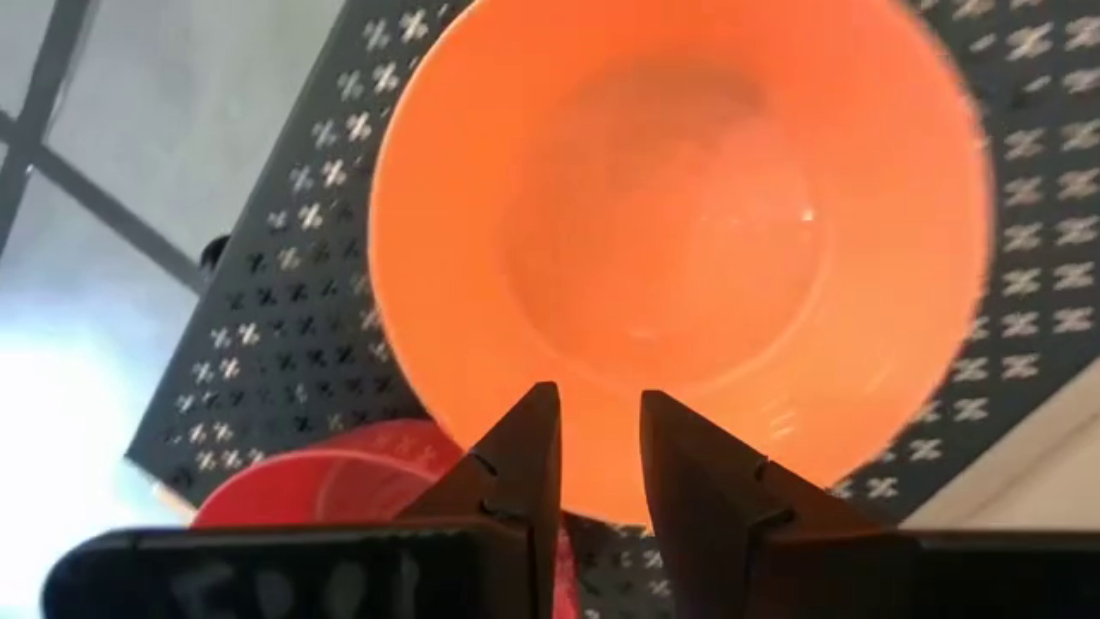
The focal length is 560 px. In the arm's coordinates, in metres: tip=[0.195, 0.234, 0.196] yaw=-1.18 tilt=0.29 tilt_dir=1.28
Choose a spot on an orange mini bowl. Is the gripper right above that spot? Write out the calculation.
Orange mini bowl: at (681, 200)
Where the gripper would land: (632, 349)
Error right in the picture ≈ 0.012 m
Error up in the picture ≈ 0.043 m
Picture right, in the arm's axes = (cos(yaw), sin(yaw)) = (cos(-1.18), sin(-1.18)) = (0.381, -0.925)
Picture up, in the arm's axes = (-sin(yaw), cos(yaw)) = (0.925, 0.381)
Move = error right × picture right + error up × picture up = 0.012 × (0.381, -0.925) + 0.043 × (0.925, 0.381) = (0.044, 0.005) m
Goal = tip + move = (0.195, 0.234) + (0.044, 0.005) = (0.239, 0.239) m
Distance to move = √(0.044² + 0.005²) = 0.044 m
Lined up (within 0.02 m)? 0.044 ≥ 0.02, so no
